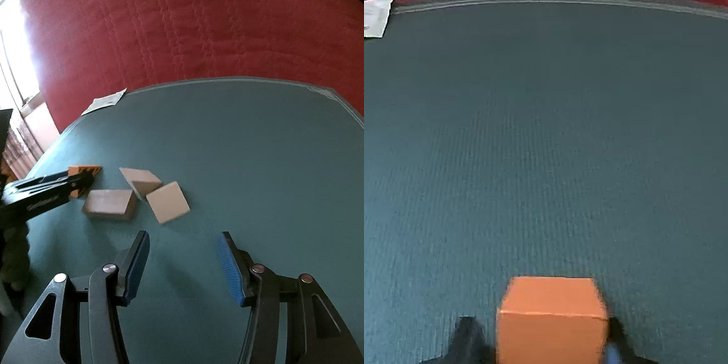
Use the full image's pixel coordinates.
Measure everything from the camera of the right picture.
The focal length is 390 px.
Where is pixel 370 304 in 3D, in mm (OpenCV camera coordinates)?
(-66, 44, 130)

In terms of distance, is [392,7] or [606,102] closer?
[606,102]

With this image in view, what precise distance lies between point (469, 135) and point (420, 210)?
0.058m

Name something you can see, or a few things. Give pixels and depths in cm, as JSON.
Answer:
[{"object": "teal table", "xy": [540, 160], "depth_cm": 19.4}, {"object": "orange rectangular block", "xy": [548, 357], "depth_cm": 9.9}]

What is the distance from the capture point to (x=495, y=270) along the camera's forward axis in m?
0.145

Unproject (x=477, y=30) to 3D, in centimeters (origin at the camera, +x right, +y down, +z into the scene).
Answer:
(-6.0, -13.6, 32.5)

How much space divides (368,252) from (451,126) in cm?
9.2

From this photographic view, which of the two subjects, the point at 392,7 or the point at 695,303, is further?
the point at 392,7

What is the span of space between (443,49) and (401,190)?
16.5 cm

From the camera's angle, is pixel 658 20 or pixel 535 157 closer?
pixel 535 157

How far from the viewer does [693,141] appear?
0.214 metres

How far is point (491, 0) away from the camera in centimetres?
38.7

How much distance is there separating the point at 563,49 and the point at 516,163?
0.473 feet

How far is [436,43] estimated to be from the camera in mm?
306

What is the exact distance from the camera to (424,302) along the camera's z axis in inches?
5.22

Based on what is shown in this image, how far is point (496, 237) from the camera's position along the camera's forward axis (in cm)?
15.7

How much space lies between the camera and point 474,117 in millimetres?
222

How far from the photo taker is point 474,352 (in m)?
0.098
